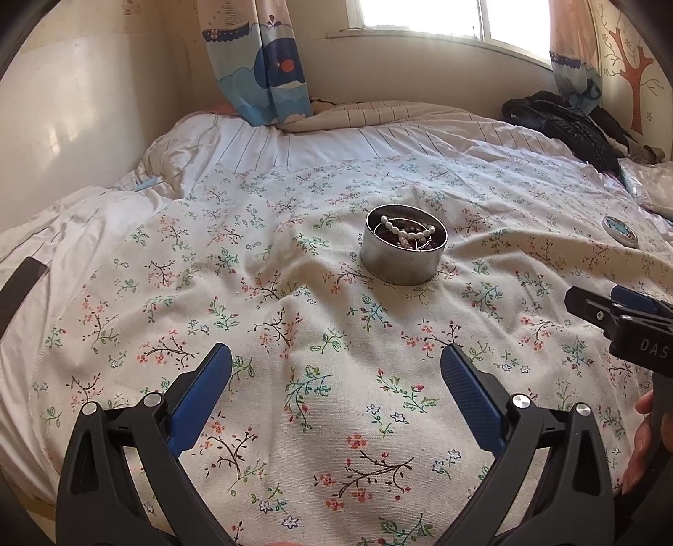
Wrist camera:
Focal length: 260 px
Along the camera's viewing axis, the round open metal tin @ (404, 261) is 26 cm out.
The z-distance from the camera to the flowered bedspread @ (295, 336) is 22 cm.
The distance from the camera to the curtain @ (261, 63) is 68 cm.
